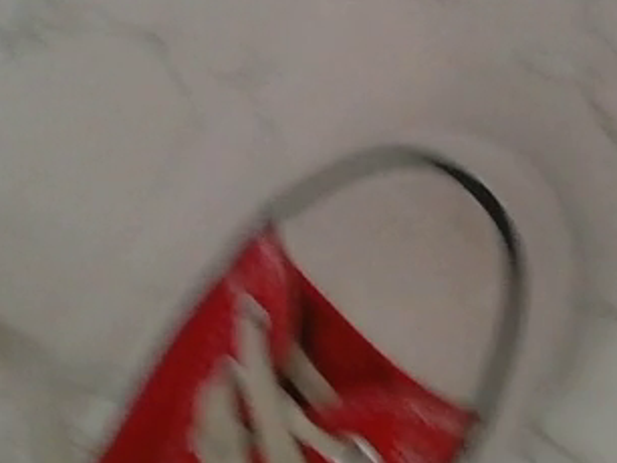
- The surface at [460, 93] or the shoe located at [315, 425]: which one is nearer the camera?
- the shoe located at [315, 425]
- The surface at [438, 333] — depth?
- 18 centimeters
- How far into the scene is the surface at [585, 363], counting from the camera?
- 20 centimeters
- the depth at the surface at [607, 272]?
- 20 centimeters
